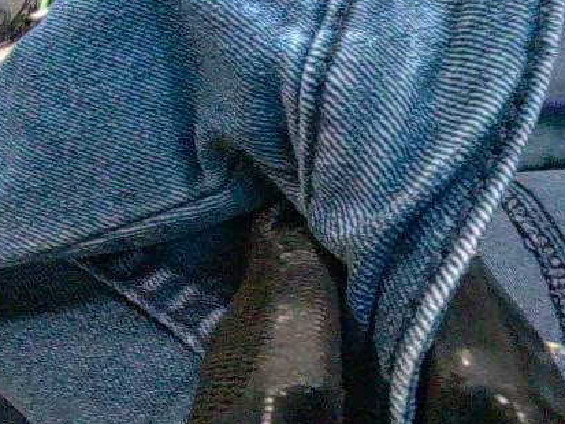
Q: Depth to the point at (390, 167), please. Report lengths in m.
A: 0.067 metres.
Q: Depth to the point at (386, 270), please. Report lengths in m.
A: 0.067 metres.
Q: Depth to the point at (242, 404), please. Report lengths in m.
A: 0.058 metres.
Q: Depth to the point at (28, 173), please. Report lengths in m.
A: 0.092 metres.
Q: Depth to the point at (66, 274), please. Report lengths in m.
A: 0.106 metres.
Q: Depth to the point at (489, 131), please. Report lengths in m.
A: 0.063 metres.
